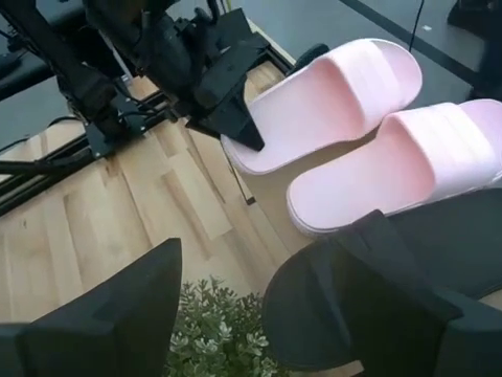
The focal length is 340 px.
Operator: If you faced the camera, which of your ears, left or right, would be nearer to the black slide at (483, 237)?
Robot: left
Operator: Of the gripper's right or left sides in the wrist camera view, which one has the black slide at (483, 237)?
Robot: right
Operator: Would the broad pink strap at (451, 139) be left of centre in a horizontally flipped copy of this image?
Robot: yes
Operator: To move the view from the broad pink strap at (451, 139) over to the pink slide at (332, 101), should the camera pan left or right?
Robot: left
